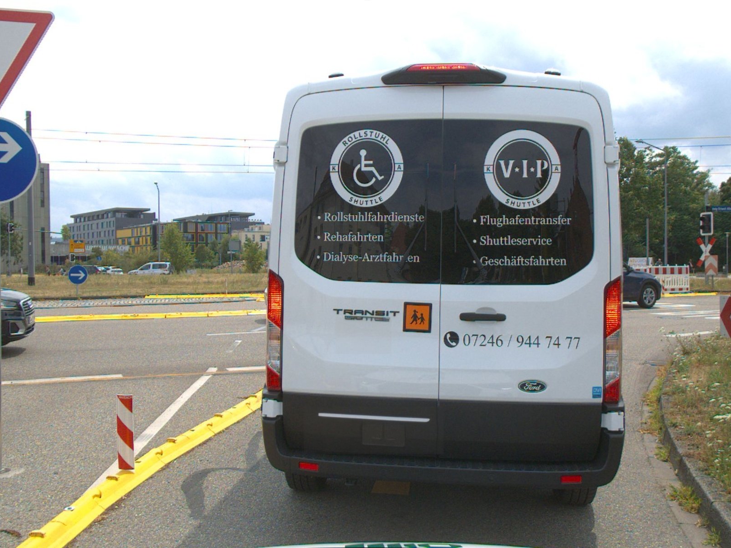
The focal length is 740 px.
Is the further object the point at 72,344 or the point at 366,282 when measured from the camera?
the point at 72,344

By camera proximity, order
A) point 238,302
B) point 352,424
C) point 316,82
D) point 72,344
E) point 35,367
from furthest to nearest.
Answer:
point 238,302 > point 72,344 > point 35,367 > point 316,82 > point 352,424

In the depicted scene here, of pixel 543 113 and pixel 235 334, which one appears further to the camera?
pixel 235 334

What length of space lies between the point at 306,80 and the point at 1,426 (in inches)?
190

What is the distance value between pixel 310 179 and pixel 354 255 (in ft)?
1.54

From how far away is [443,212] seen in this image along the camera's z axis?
12.5 ft

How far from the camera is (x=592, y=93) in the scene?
389 cm

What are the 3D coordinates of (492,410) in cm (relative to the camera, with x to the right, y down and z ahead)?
(64, 66, 373)

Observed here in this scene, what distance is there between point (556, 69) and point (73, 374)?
26.2 ft

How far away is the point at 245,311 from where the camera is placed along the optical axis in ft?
61.1

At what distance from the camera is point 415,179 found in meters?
4.02

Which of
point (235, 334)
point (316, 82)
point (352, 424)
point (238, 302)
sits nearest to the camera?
point (352, 424)

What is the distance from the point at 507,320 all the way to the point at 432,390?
517mm

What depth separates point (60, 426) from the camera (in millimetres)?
6766

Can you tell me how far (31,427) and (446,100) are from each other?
5.03 meters

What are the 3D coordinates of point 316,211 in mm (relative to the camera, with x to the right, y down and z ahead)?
(-265, -325, 4011)

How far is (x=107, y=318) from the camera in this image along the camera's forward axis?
57.0 ft

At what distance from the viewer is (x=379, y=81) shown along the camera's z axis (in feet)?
13.0

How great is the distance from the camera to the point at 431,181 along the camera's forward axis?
3873 mm

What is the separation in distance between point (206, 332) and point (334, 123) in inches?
440

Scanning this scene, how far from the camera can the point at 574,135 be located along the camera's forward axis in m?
3.87

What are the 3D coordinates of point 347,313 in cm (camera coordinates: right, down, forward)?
(-9, 20, 391)

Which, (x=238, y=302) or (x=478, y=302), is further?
(x=238, y=302)
